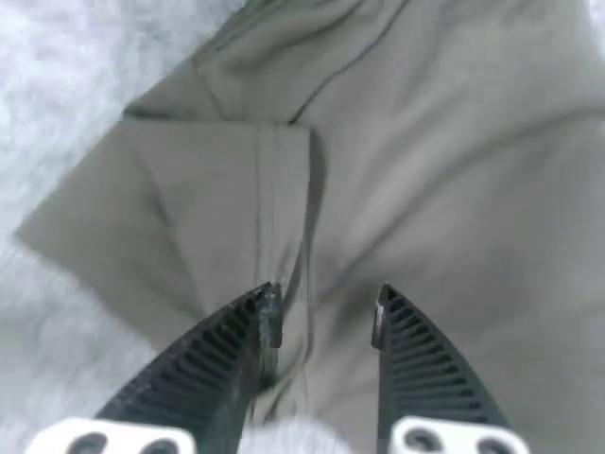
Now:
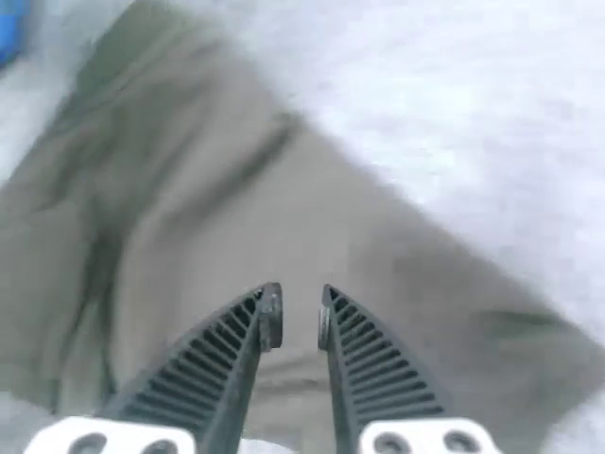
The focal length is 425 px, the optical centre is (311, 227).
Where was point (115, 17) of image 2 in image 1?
out of view
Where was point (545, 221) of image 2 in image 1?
out of view
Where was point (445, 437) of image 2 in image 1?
on the gripper
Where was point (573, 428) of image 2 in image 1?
out of view
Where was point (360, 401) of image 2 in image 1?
on the gripper
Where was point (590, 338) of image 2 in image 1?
out of view
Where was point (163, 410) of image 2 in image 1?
on the gripper
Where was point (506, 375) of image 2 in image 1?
out of view
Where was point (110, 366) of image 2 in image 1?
hidden
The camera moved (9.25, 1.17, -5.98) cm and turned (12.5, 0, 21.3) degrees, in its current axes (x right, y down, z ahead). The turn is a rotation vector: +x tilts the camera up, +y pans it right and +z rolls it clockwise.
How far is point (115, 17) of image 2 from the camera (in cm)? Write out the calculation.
Match in image 1: out of view, so can't triangulate
Depth ≈ 21.9 cm
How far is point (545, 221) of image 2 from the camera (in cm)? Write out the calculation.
Match in image 1: out of view, so can't triangulate
Depth ≈ 25.2 cm
